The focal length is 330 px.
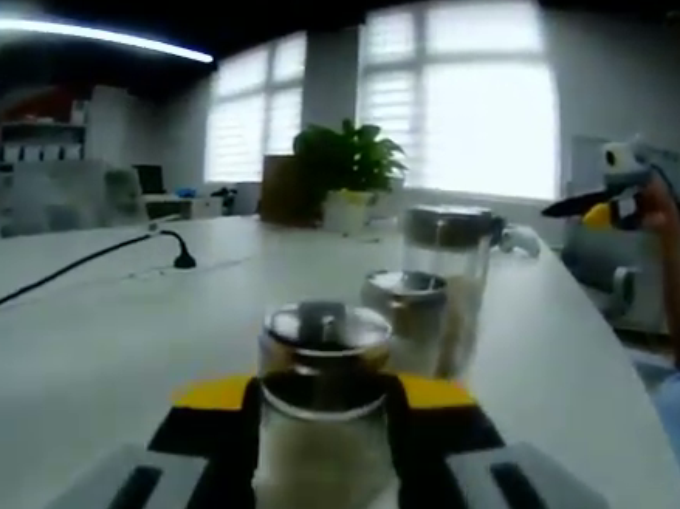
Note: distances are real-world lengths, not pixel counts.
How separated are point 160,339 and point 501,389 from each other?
0.916 feet

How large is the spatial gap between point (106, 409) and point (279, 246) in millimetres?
596

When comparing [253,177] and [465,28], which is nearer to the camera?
[465,28]

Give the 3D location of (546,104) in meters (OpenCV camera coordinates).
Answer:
(1.583, -1.105, 1.895)

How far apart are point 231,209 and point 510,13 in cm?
348.4

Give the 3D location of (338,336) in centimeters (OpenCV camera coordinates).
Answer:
(0.0, 2.5, 9.5)

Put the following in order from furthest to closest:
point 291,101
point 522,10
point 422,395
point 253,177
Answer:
point 253,177
point 291,101
point 522,10
point 422,395

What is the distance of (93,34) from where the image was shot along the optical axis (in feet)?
6.55

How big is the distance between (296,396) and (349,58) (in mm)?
3221

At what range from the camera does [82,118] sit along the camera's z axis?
328.2 cm

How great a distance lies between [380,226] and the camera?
1226mm

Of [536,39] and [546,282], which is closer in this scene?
[546,282]

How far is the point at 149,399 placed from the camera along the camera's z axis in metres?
0.16

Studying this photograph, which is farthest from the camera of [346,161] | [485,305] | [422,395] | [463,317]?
[346,161]

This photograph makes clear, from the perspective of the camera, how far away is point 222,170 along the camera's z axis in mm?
3863

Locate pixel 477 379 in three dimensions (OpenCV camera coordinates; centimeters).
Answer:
(10.6, 9.7, 22.0)

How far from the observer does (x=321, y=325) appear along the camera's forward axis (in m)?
0.10

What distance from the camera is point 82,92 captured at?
125.33 inches

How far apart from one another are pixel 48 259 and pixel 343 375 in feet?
2.07

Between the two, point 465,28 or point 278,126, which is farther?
point 278,126

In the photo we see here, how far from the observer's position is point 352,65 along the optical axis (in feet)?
8.79

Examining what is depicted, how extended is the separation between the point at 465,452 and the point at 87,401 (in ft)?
0.69

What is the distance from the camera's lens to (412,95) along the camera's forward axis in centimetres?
245.7
